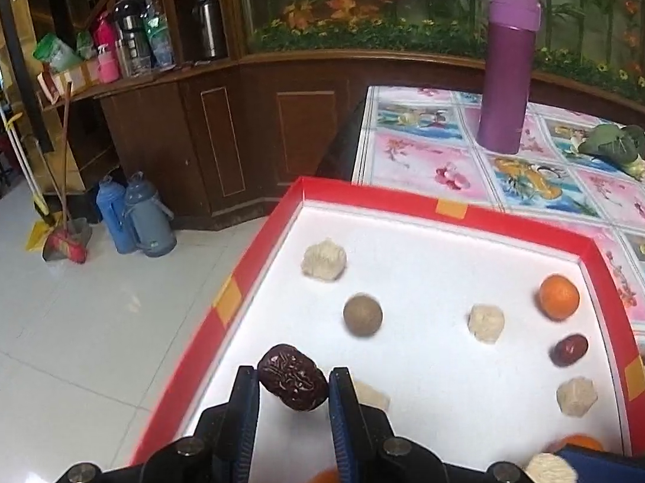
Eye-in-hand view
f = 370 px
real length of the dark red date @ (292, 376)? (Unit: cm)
2.5

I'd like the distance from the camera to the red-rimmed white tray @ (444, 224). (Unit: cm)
27.2

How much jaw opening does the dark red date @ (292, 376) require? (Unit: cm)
1.7

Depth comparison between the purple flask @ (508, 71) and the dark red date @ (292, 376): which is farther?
purple flask

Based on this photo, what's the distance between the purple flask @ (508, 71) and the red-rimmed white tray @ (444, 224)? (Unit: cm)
25.7

